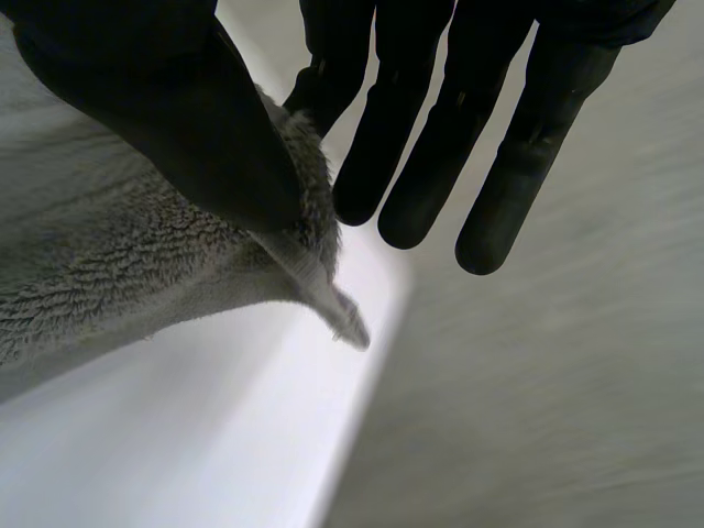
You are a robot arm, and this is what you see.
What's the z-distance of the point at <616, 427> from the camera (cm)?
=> 71.6
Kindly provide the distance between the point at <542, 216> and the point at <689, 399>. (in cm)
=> 37.5
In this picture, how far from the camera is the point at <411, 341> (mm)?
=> 768
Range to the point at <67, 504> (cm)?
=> 22.7
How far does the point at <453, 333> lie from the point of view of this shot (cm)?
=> 73.4
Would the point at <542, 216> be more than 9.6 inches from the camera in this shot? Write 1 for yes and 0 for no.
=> 1
